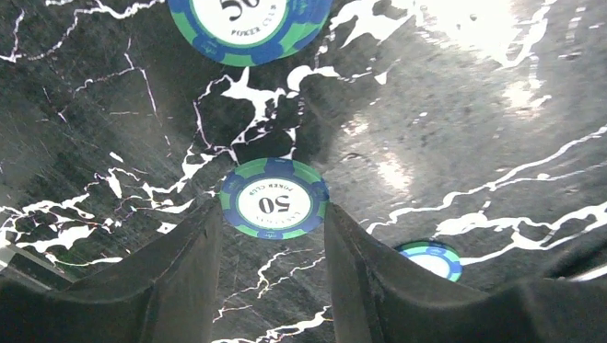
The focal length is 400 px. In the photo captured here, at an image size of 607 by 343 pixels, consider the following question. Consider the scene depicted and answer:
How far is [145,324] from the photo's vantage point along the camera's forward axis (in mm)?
64

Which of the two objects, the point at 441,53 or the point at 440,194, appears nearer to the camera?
the point at 441,53

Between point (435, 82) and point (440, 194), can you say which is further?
point (440, 194)

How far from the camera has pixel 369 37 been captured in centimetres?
12.9

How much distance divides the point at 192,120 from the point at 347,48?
63mm

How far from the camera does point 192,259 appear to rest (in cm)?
9.9

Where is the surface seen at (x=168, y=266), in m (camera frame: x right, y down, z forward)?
(-0.029, 0.021, 0.085)

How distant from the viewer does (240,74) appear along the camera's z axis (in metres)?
0.136

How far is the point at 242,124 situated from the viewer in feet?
0.490

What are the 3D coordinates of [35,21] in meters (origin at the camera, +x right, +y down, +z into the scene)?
(-0.088, -0.049, 0.123)

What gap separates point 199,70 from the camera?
135mm

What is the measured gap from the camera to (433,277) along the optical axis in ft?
0.275

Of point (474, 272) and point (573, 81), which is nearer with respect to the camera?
point (573, 81)

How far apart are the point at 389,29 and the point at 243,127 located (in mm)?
62

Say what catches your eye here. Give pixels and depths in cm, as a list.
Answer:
- loose green-blue chip (274, 199): 14.0 cm

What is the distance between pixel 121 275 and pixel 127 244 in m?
0.127

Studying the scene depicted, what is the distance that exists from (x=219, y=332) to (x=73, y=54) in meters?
0.184

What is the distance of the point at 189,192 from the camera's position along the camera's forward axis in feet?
0.563
